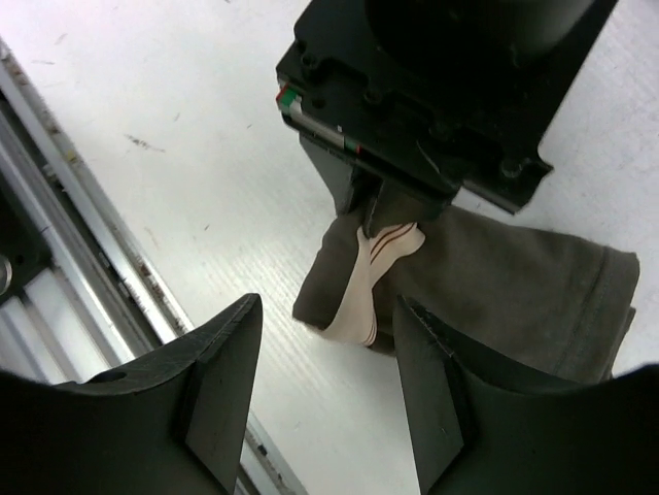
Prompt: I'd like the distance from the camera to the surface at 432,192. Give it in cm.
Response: 11.9 centimetres

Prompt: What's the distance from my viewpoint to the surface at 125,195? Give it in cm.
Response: 25.5 centimetres

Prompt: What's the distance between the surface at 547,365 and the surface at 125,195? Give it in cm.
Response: 25.8 centimetres

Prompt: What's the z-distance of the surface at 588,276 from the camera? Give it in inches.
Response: 7.7 inches

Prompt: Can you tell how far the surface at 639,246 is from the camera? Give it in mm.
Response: 207 millimetres

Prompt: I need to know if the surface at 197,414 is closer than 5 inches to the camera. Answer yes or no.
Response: Yes

